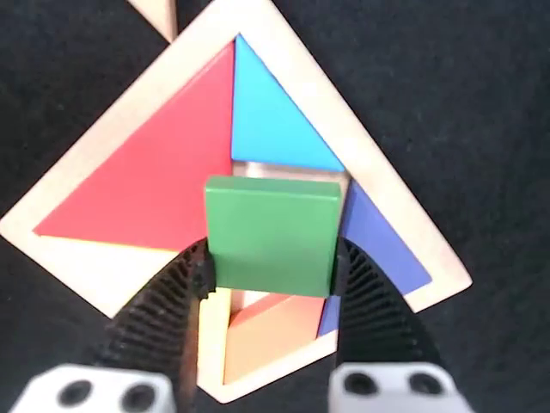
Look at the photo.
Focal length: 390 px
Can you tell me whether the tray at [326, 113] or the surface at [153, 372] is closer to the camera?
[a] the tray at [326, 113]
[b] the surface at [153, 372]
b
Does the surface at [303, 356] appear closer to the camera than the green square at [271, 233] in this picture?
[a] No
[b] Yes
a
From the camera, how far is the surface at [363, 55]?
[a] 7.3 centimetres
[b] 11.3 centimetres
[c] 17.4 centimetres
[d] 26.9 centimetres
b
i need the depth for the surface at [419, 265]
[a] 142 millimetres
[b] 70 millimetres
a
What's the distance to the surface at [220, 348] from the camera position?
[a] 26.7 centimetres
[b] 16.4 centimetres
b
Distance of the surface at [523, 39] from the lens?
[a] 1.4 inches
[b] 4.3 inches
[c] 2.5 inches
b
